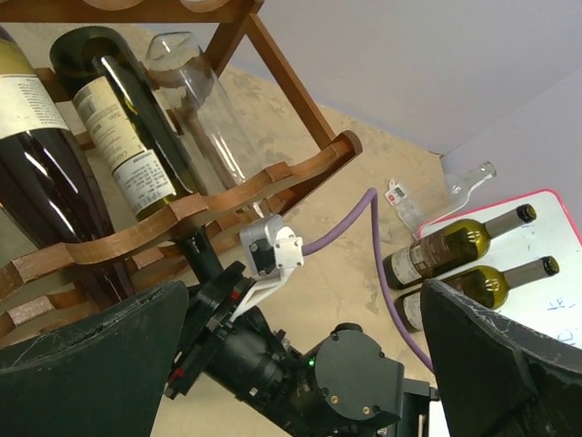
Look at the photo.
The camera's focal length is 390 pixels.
Compute the depth of the spot at x=112, y=376 in camera coordinates. Report lengths in centimeters.
I'd estimate 9.9 cm.

please estimate depth for the spot at x=75, y=291
Report lengths in centimeters.
Roughly 32.5 cm from the viewpoint.

What depth would a depth sensor at the camera report for the spot at x=425, y=274 in centimeters?
Estimated at 66.7 cm.

Can you tell how far the spot at x=51, y=249 is from the camera in centimeters?
Around 22.8 cm.

Who is nearer to the camera, the spot at x=35, y=358 or the spot at x=559, y=41?
The spot at x=35, y=358, by the look of it.

